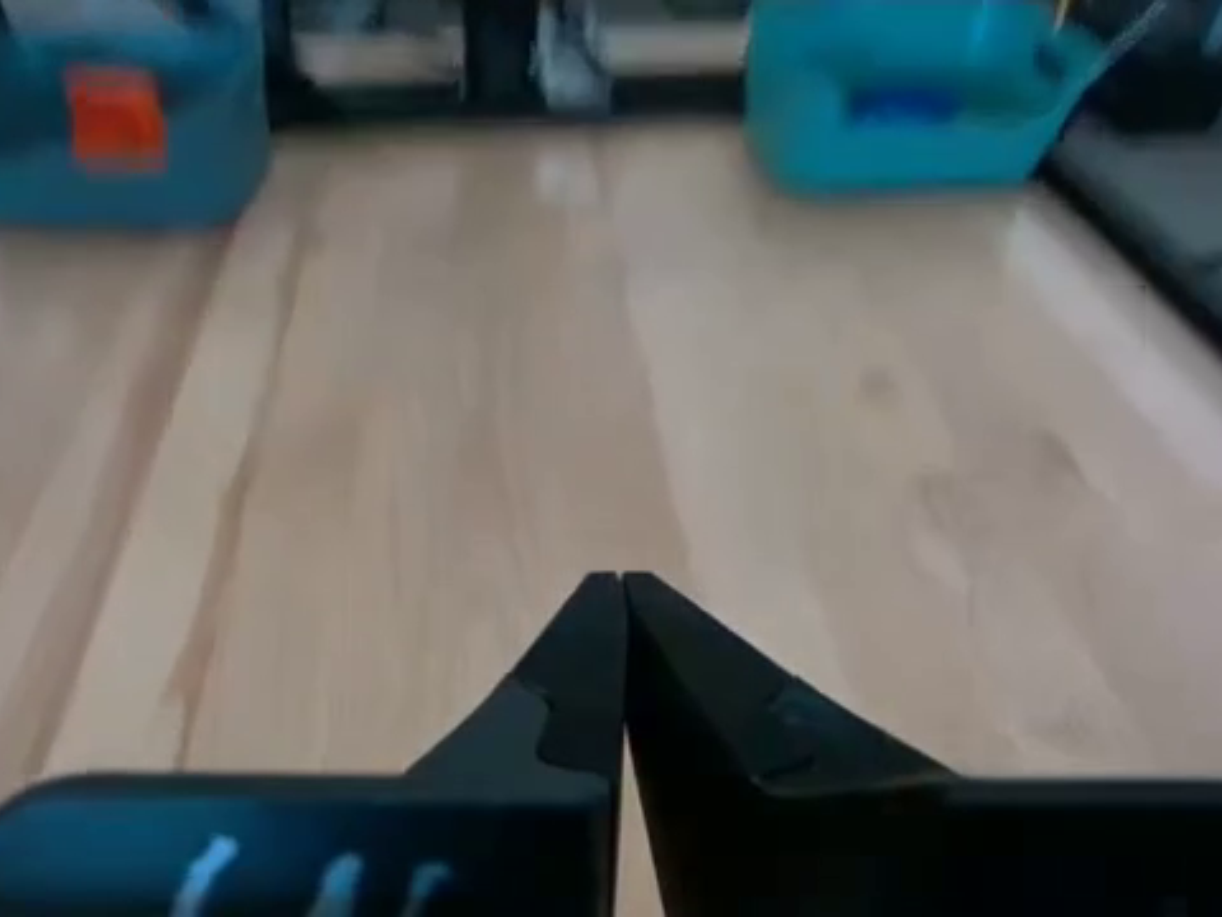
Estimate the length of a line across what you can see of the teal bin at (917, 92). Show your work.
Actual size ≈ 19.6 cm
Edge pixels: (747, 96), (1078, 96)
Size in the image = 1078 - 747 = 331 px
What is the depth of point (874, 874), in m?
0.041
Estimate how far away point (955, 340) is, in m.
0.425
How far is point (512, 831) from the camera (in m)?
0.035
